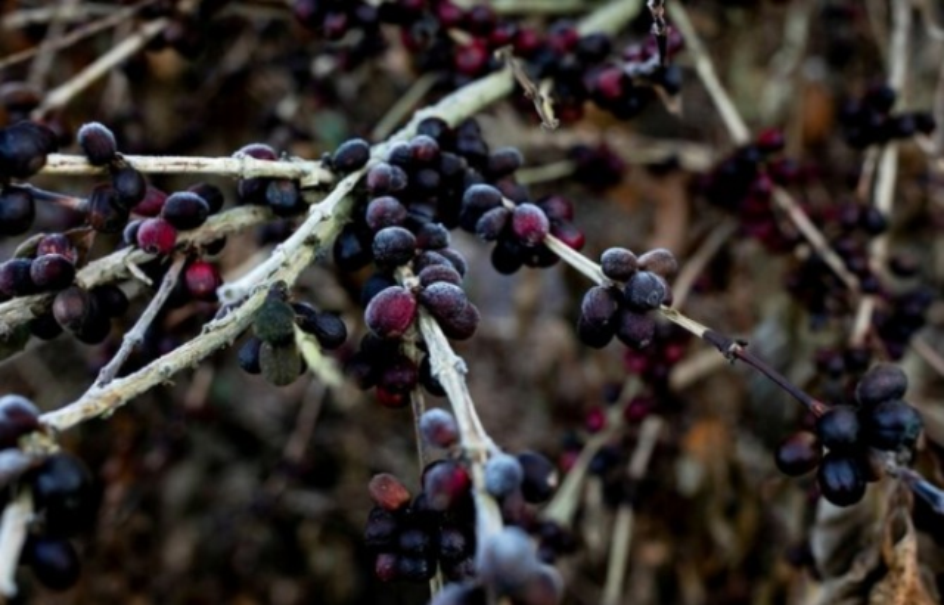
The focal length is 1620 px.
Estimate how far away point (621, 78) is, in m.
0.459
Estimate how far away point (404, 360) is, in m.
0.369
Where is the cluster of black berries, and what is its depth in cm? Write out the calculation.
Location: (854, 437)
Endpoints: (794, 475), (906, 390)
Size in the image = √((906 − 794)² + (475 − 390)²) = 141 px
Real size ≈ 3.2 cm
Distance from the camera = focal length × real size ÷ size in the image = 1620 × 3.2 ÷ 141 = 36.8 cm
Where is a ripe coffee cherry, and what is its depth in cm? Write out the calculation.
Location: (64, 495)
Endpoints: (55, 453), (73, 534)
Size in the image = √((73 − 55)² + (534 − 453)²) = 83 px
Real size ≈ 1.6 cm
Distance from the camera = focal length × real size ÷ size in the image = 1620 × 1.6 ÷ 83 = 31.2 cm
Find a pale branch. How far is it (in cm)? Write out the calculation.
Location: (199, 166)
Endpoints: (46, 163), (332, 174)
Size in the image = √((332 − 46)² + (174 − 163)²) = 286 px
Real size ≈ 6.7 cm
Distance from the camera = focal length × real size ÷ size in the image = 1620 × 6.7 ÷ 286 = 38.0 cm
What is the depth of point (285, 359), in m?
0.359
